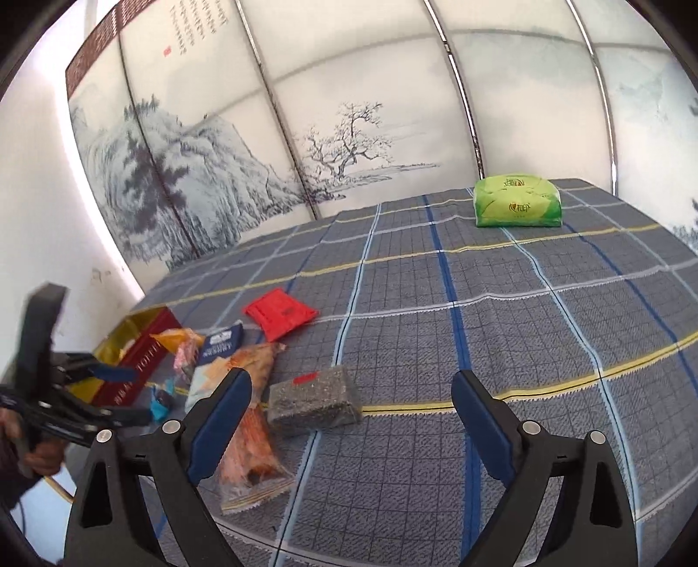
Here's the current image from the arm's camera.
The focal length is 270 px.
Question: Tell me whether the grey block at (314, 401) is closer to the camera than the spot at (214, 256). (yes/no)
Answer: Yes.

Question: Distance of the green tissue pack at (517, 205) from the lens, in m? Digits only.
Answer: 0.300

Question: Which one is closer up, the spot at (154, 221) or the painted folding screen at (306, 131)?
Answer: painted folding screen at (306, 131)

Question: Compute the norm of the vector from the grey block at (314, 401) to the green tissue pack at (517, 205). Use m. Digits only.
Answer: 0.344

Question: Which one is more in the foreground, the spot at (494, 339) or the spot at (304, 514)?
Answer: spot at (304, 514)

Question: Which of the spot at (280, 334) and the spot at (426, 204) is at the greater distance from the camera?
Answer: spot at (426, 204)

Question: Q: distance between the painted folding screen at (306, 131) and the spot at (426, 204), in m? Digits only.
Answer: 0.409

